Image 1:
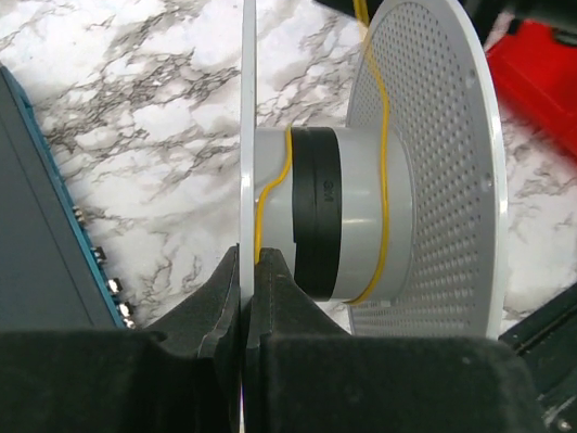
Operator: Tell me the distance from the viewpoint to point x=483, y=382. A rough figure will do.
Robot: about 0.03 m
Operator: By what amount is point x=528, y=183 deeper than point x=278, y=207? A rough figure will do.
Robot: about 0.34 m
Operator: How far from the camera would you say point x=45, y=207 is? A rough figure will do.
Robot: about 0.35 m
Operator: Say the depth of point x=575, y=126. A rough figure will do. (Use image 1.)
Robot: about 0.48 m
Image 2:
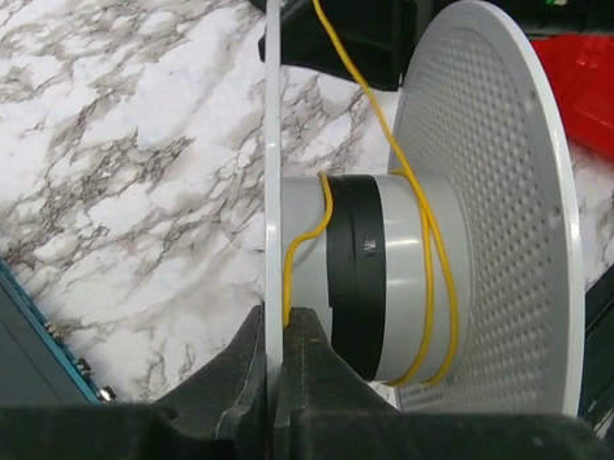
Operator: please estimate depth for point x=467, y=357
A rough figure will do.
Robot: about 0.16 m
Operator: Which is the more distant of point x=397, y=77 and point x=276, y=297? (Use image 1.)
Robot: point x=397, y=77
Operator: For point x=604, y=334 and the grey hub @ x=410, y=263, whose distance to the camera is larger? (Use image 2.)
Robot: point x=604, y=334
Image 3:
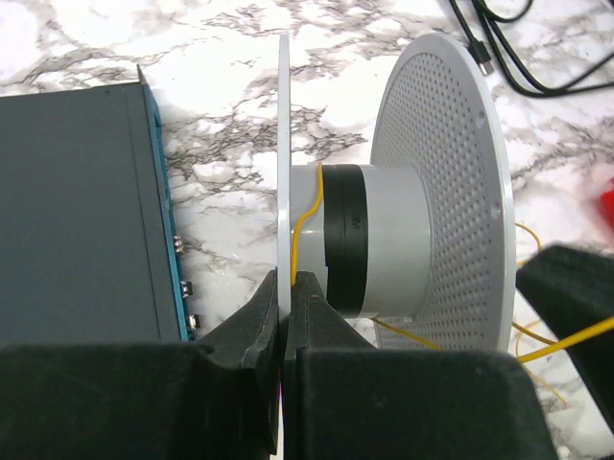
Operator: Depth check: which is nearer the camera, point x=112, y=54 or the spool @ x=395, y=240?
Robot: the spool @ x=395, y=240
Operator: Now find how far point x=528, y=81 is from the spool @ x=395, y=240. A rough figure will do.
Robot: about 0.42 m
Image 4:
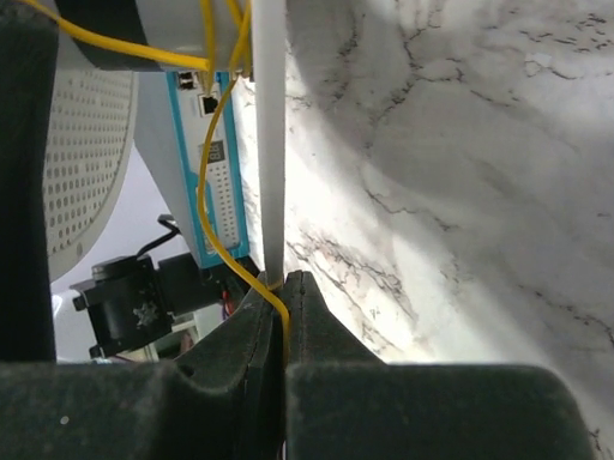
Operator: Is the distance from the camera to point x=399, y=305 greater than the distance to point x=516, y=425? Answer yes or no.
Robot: yes
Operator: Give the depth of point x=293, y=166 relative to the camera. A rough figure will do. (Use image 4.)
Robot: about 0.26 m
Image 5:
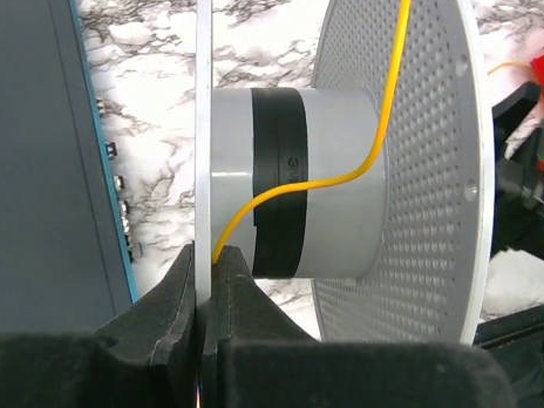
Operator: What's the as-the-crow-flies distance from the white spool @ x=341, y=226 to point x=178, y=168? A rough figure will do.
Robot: about 0.30 m
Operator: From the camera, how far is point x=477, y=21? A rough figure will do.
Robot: about 0.53 m
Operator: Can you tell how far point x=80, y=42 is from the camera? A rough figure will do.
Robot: about 0.38 m
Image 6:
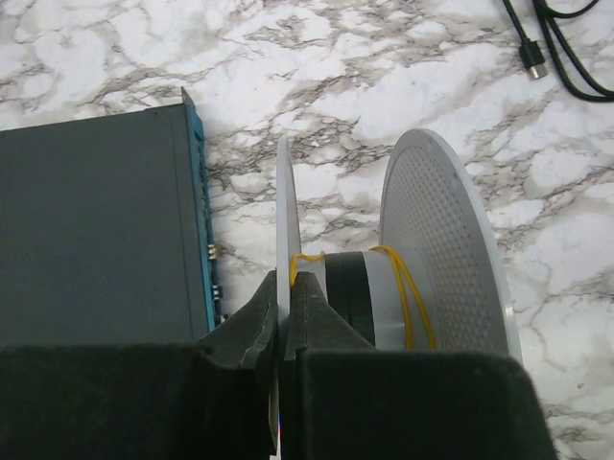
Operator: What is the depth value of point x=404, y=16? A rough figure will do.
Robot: about 0.43 m
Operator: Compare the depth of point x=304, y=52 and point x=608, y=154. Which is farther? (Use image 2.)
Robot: point x=608, y=154
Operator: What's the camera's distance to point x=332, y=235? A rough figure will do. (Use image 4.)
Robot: about 0.24 m
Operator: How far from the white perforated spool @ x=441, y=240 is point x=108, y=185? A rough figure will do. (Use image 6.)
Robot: about 0.33 m
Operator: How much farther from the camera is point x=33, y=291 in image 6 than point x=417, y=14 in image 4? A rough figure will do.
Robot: 0.21 m
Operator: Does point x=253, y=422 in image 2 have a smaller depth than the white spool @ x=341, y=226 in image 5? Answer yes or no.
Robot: yes
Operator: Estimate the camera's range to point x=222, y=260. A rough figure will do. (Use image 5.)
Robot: about 0.12 m
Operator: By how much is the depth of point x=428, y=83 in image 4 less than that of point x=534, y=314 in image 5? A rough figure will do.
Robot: 0.39 m
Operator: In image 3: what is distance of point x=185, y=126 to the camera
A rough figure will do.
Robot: about 0.38 m
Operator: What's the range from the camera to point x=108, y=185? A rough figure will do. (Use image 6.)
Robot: about 0.36 m
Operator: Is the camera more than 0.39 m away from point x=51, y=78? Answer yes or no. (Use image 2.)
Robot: yes
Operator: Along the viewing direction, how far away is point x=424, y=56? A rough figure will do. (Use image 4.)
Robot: about 0.14 m
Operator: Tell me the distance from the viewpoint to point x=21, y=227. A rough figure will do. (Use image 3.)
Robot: about 0.30 m
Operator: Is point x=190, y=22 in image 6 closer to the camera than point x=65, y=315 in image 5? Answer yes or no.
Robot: no
